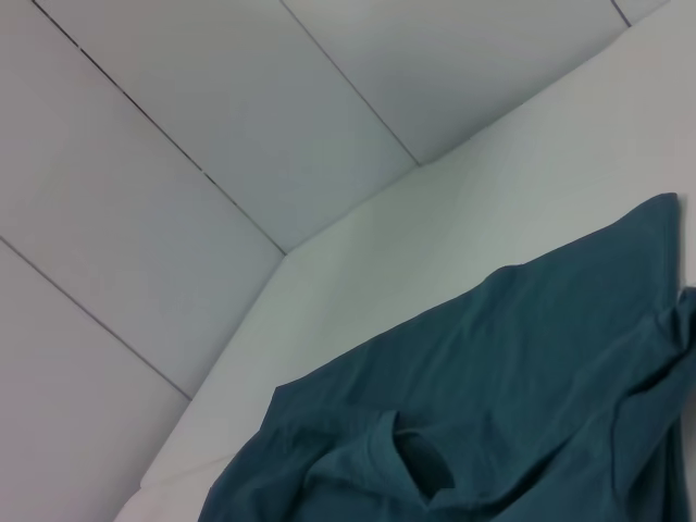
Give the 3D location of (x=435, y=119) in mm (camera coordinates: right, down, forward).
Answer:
(138, -246, 1121)

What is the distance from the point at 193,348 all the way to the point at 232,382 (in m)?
0.164

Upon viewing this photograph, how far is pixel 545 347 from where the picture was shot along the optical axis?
527 mm

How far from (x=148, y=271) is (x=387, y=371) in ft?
2.043

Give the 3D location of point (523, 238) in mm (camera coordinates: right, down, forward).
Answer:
(180, -27, 700)

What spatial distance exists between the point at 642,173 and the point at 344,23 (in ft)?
1.959

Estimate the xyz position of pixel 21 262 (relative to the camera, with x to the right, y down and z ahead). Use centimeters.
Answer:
(-51.2, -0.2, 102.4)

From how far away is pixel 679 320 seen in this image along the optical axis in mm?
416

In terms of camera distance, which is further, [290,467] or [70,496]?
[70,496]

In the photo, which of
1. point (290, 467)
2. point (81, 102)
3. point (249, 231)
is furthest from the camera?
point (249, 231)

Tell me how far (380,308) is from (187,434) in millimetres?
399

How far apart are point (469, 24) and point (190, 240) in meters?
0.623

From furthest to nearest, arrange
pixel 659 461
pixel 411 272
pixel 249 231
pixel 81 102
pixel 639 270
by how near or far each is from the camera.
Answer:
pixel 249 231, pixel 81 102, pixel 411 272, pixel 639 270, pixel 659 461

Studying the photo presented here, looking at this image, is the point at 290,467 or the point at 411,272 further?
the point at 411,272

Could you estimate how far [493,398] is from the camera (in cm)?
52.5

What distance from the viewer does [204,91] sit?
1198 millimetres

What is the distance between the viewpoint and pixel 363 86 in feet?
3.660

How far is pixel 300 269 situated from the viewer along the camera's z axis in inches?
49.44

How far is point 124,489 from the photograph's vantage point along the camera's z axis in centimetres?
103.8

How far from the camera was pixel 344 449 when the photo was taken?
1.960 feet

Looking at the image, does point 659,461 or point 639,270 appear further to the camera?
point 639,270

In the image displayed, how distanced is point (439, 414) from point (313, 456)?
0.535 ft

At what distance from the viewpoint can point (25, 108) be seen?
1.089 m
